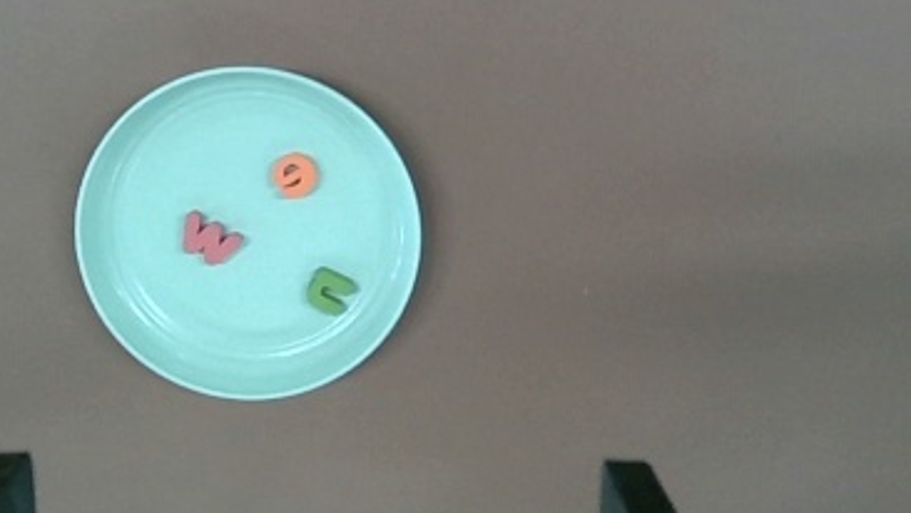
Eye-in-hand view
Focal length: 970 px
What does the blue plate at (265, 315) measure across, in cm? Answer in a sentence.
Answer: The breadth of the blue plate at (265, 315) is about 19.8 cm.
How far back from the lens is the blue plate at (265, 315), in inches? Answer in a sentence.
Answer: Seen from the camera, the blue plate at (265, 315) lies at a depth of 23.0 in.
